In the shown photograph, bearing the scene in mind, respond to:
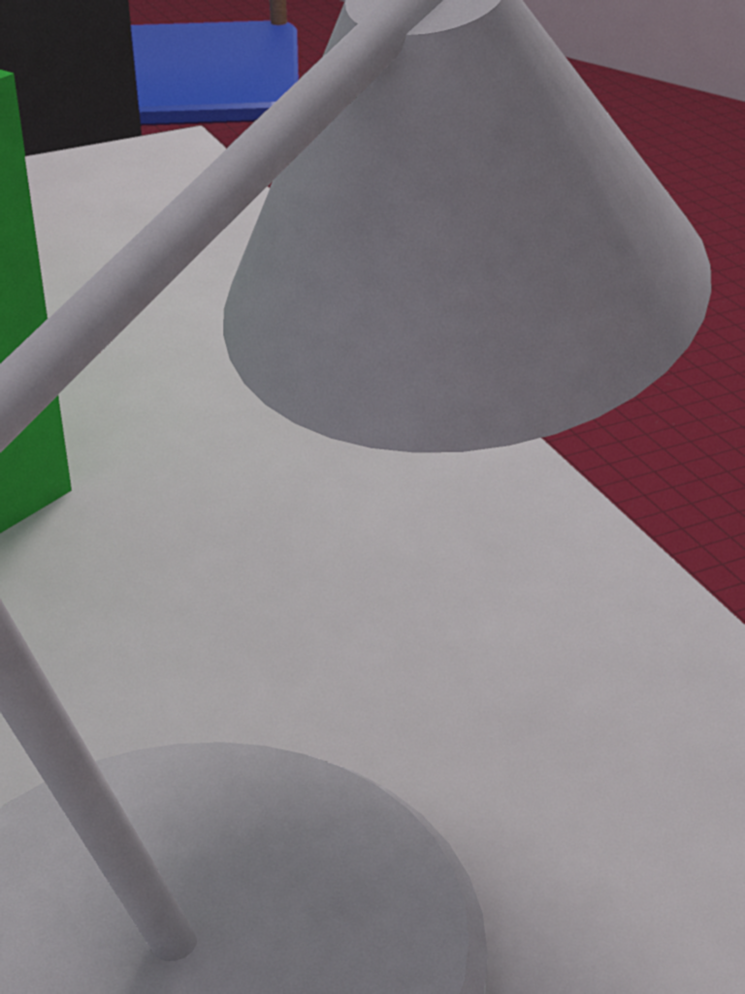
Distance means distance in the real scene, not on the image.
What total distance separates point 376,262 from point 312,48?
3.887 meters

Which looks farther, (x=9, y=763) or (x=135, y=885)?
(x=9, y=763)

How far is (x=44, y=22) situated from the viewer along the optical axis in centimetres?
109.9

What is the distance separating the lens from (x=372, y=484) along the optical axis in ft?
2.146

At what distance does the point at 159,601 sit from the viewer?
0.591 m

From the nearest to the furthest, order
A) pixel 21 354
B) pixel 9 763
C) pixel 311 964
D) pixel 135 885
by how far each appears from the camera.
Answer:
pixel 21 354 < pixel 135 885 < pixel 311 964 < pixel 9 763

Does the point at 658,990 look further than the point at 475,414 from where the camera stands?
Yes

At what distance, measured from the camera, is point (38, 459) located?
633 millimetres

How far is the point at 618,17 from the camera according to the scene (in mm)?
3895

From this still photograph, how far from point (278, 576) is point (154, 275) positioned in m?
0.277

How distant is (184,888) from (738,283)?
265.4 centimetres

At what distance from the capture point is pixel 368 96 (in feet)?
1.309

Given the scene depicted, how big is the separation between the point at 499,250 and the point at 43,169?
1.960 ft

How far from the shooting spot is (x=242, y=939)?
0.434 m

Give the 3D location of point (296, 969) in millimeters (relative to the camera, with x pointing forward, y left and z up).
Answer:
(425, 20, -122)

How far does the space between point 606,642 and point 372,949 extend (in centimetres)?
17.3

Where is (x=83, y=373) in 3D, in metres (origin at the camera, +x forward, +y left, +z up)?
(0.737, 0.130, 0.056)

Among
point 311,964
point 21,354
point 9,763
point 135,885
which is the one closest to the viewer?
point 21,354

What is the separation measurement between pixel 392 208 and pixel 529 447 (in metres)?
0.284

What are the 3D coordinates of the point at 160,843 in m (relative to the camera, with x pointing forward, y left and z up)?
(0.464, 0.060, -0.098)

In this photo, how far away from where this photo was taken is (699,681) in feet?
1.797

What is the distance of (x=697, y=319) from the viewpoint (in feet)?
1.438
